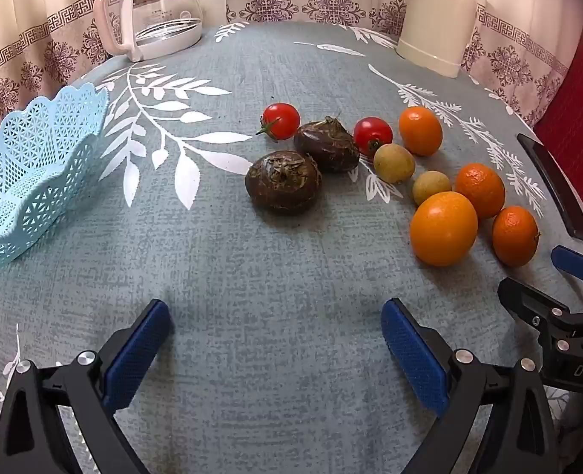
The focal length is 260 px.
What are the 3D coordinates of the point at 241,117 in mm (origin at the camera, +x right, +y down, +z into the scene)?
(-40, -98, 198)

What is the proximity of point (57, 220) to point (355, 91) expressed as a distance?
0.952ft

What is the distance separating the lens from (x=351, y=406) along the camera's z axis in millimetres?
89

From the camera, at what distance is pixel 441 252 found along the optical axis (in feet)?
0.37

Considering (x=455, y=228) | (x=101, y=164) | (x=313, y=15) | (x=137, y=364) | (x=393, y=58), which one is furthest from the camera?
(x=313, y=15)

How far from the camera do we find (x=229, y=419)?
0.276 ft

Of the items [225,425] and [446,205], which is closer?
[225,425]

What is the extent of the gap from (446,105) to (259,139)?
0.780 ft

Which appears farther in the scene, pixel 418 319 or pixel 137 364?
pixel 418 319

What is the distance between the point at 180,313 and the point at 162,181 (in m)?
0.09

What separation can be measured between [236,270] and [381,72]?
30.6 cm

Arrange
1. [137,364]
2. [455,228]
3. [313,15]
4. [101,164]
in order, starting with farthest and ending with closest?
1. [313,15]
2. [101,164]
3. [455,228]
4. [137,364]

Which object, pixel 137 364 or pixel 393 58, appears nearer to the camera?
pixel 137 364

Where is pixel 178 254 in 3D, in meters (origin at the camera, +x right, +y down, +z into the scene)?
(-0.057, 0.009, 0.124)

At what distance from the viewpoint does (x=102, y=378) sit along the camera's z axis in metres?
0.05

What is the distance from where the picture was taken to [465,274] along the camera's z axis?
12.6 centimetres

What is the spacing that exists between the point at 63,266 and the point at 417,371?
18.3 cm

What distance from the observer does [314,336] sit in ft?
0.35

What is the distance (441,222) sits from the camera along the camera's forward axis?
4.39 inches

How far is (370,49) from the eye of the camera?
1.107 ft

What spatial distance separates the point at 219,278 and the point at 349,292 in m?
0.06

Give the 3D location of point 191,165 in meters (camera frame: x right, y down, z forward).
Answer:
(-0.067, -0.048, 0.162)

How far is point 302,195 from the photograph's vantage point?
0.14 metres
